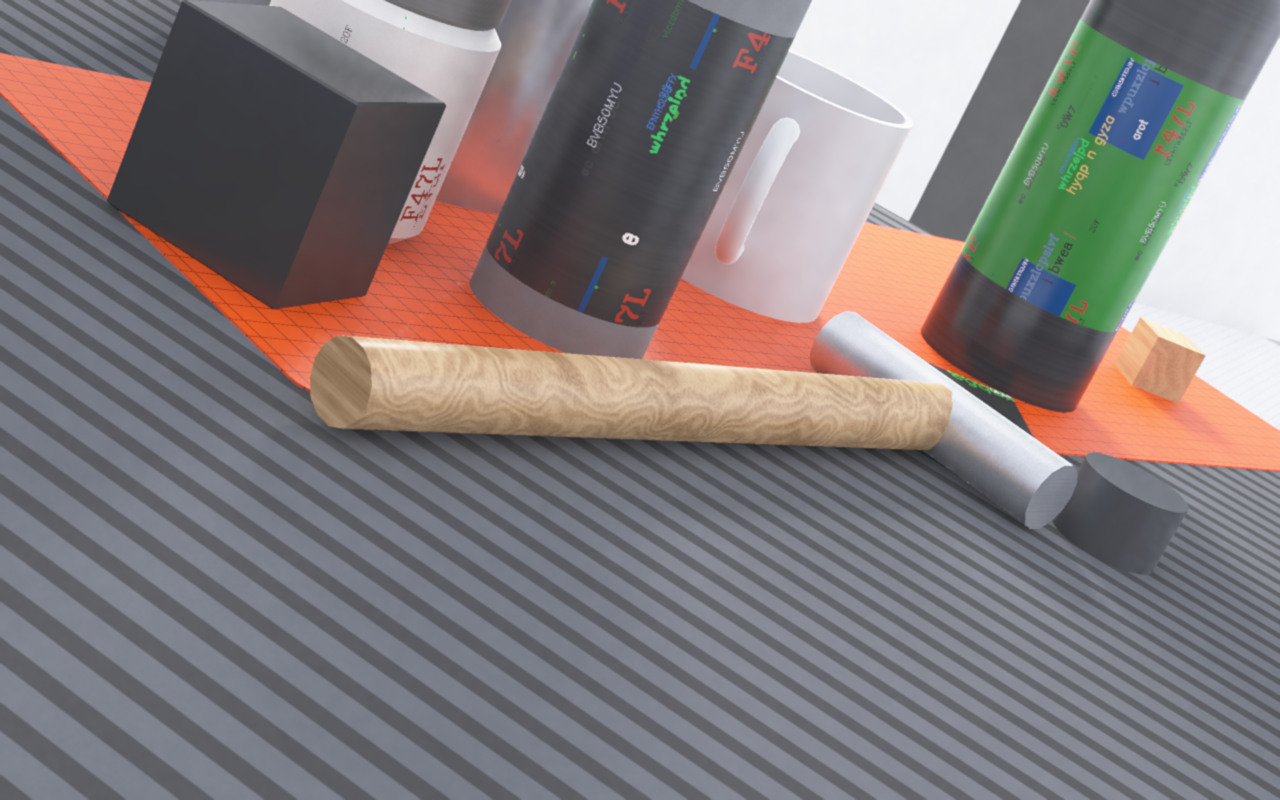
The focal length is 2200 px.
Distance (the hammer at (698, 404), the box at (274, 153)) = 14.9 cm
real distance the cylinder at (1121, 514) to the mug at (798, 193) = 18.2 cm
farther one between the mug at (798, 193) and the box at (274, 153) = the mug
